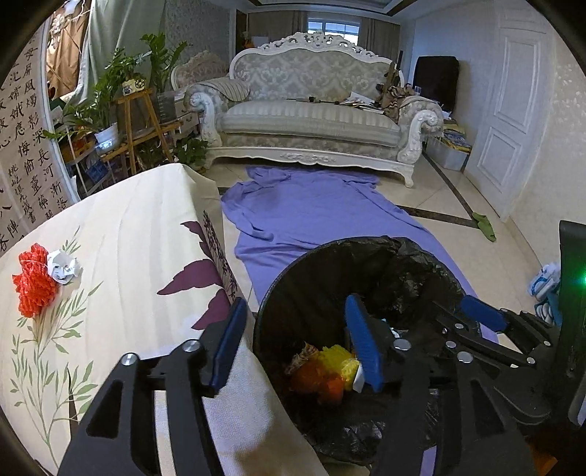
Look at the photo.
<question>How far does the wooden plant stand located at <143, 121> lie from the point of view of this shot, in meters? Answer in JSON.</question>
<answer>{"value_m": 0.954}</answer>
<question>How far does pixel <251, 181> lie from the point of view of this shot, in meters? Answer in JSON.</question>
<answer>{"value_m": 1.464}</answer>
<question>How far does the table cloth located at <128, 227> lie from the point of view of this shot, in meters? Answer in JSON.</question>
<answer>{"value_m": 0.199}</answer>
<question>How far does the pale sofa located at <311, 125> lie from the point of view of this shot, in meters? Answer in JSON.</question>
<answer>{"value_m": 1.325}</answer>
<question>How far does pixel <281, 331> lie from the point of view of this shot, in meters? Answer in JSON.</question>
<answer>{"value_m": 0.246}</answer>
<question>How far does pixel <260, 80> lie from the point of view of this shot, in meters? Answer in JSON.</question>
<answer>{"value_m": 1.631}</answer>
